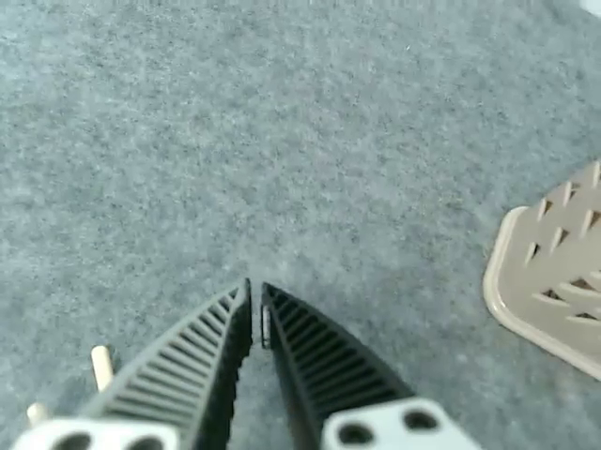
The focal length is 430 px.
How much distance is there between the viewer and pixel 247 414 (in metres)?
0.165

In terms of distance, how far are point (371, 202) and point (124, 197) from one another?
0.115m

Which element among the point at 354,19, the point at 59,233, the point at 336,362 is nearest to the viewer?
the point at 336,362

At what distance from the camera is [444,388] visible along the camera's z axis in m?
0.186

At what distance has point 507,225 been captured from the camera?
212mm

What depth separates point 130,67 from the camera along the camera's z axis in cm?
21.2

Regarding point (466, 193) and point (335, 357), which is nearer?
point (335, 357)

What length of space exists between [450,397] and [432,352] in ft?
0.063

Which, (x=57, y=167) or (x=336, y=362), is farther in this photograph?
(x=57, y=167)

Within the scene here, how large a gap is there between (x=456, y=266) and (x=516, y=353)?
0.047 m

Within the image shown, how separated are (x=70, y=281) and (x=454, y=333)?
16.6cm

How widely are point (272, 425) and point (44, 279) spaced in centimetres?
10.7

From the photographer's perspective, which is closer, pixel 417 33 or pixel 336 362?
pixel 336 362

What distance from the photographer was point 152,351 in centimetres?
9.5

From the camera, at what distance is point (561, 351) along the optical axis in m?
0.189

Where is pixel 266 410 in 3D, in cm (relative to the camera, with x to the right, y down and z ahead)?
(-1.0, 7.3, 16.7)

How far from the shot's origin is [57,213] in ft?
0.597

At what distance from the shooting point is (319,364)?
93 millimetres

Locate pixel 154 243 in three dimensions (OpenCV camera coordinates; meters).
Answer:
(-0.060, 0.009, 0.184)

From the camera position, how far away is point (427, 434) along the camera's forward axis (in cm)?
7.1

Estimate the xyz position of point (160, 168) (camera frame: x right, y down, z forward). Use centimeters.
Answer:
(-6.1, -2.6, 19.7)

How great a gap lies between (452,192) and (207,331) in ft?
0.530

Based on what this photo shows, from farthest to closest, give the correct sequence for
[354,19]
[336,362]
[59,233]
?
1. [354,19]
2. [59,233]
3. [336,362]
